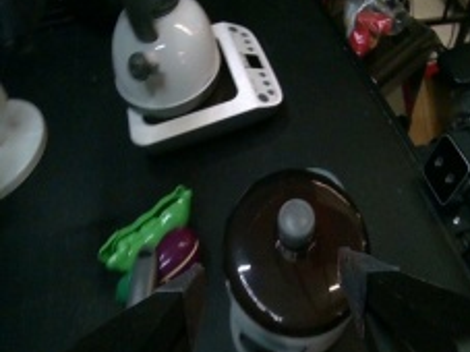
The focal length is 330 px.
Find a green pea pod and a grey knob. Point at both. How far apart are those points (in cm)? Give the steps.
Green pea pod: at (119, 253), depth ≈ 30.1 cm
Grey knob: at (295, 216), depth ≈ 23.7 cm
Gap in the image plane ≈ 16.0 cm
Depth gap = 30.1 - 23.7 = 6.4 cm
Total distance = sqrt(gap in the image plane^2 + depth gap^2) = sqrt(16.0^2 + 6.4^2) = 17.2 cm
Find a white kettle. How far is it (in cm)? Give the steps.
Location: (166, 61)
Edge pixels: (114, 35), (214, 35)
Span in the image = 214 - 114 = 100 px
Actual span ≈ 11.2 cm
Distance from the camera = focal length * actual span / span in the image = 330 * 11.2 / 100 = 37.0 cm
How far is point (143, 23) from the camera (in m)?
0.328
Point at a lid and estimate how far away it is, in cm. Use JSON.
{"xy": [284, 237], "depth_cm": 23.5}
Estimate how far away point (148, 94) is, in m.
0.361
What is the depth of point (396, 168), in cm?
39.0
